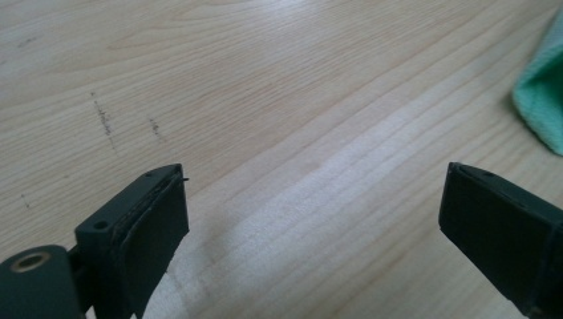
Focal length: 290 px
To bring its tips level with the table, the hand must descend 18 mm.
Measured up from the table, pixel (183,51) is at 0 mm.
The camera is 126 mm above the table.
